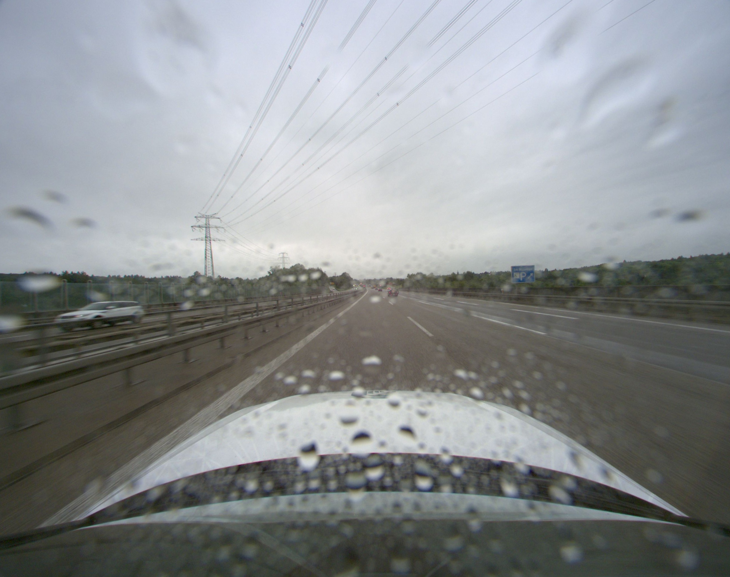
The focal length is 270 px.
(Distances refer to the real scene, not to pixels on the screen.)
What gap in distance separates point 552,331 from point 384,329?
576 cm

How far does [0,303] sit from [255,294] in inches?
1573

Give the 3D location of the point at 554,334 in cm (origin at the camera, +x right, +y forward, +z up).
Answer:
(591, 875, -150)

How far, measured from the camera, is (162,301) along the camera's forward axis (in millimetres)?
32971

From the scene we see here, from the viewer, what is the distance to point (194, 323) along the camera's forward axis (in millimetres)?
9494

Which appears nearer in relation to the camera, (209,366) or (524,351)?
(209,366)

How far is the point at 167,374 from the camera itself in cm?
489

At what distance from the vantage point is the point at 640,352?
6194 mm

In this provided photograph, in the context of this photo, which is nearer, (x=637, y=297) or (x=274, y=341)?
(x=274, y=341)

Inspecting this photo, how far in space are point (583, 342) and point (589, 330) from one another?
2388mm

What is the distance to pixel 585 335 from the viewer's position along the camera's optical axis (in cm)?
836

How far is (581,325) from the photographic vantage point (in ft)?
34.1

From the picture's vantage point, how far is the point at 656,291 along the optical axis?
1478 centimetres

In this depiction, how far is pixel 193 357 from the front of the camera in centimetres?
592

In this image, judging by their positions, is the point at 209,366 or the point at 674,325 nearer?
the point at 209,366

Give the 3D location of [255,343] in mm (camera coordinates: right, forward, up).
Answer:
(-3227, 7659, -1579)

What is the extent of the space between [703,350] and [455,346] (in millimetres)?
5438

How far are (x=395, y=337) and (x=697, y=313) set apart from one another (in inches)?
570

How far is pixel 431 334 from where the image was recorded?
30.4 ft

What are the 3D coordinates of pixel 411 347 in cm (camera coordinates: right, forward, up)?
(110, 721, -158)

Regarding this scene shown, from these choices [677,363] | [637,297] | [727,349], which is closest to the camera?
[677,363]

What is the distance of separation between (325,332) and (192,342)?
4939mm

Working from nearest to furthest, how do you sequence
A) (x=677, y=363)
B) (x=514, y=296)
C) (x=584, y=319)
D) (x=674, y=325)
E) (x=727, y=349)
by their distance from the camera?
(x=677, y=363)
(x=727, y=349)
(x=674, y=325)
(x=584, y=319)
(x=514, y=296)
